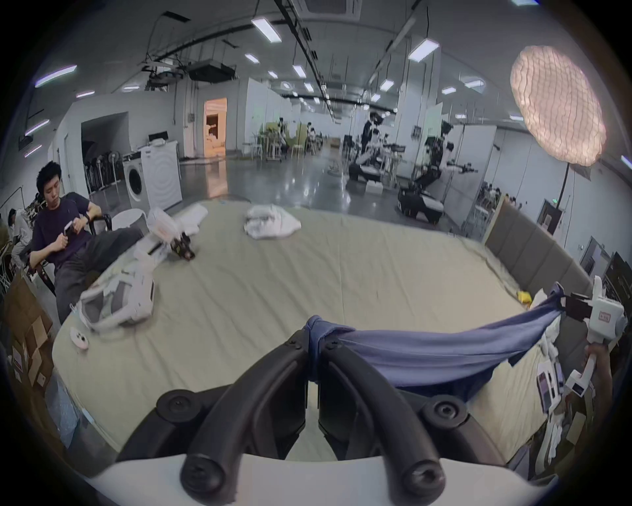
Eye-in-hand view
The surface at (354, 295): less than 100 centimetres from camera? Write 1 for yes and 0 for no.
1
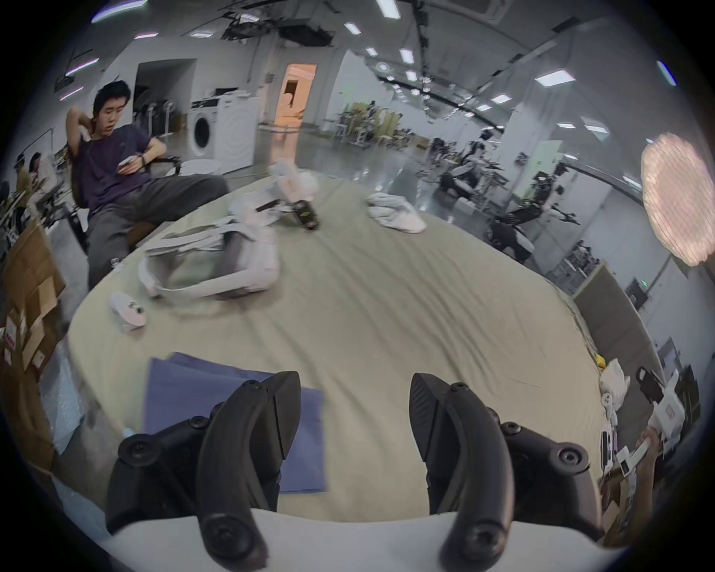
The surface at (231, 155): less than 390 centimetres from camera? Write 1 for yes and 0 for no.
1
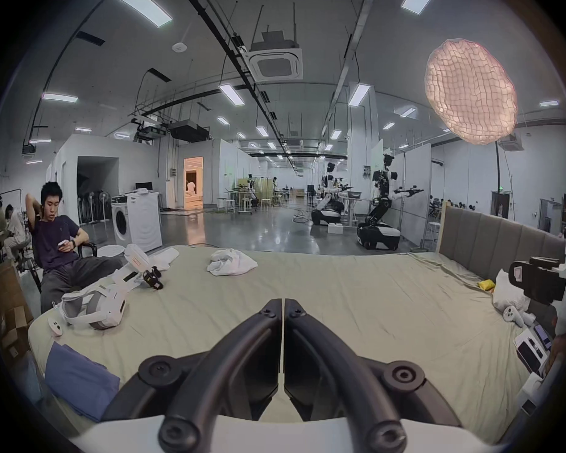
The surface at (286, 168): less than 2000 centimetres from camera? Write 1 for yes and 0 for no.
1
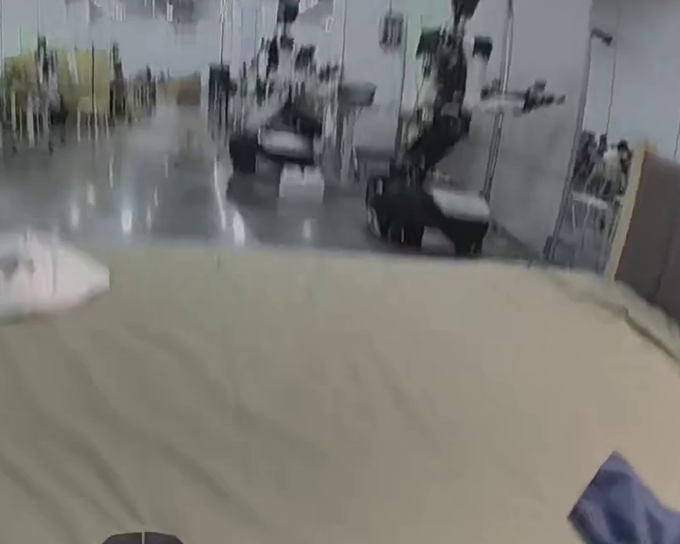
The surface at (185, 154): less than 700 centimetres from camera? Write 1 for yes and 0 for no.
1
